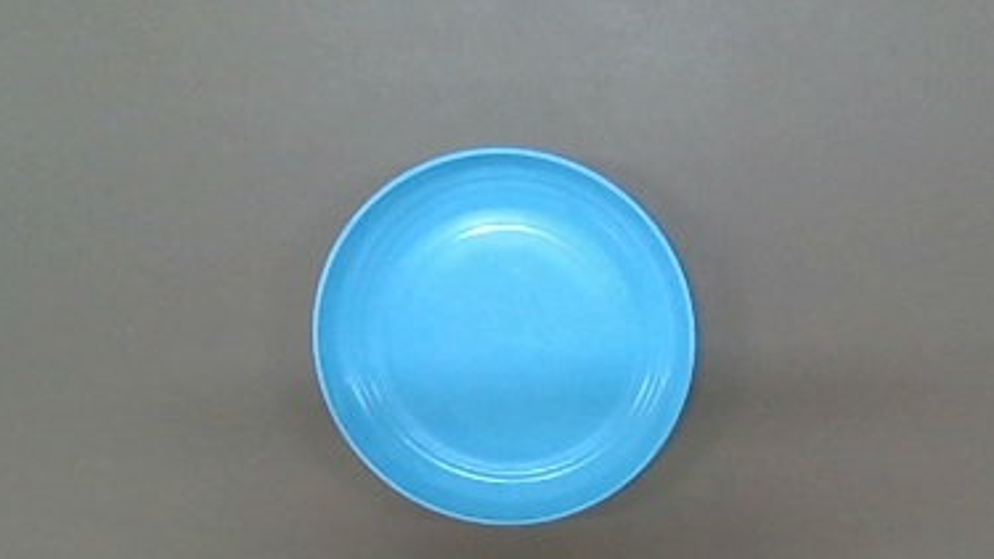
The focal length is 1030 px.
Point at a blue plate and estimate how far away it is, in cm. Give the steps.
Pixel: (504, 316)
Endpoints: (314, 336), (693, 336)
Apparent size = 693 - 314 = 379 px
Actual size ≈ 19.6 cm
Depth = focal length · actual size / apparent size = 1030 · 19.6 / 379 = 53.3 cm
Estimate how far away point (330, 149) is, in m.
0.532
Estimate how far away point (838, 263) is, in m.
0.545
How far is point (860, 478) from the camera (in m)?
0.570
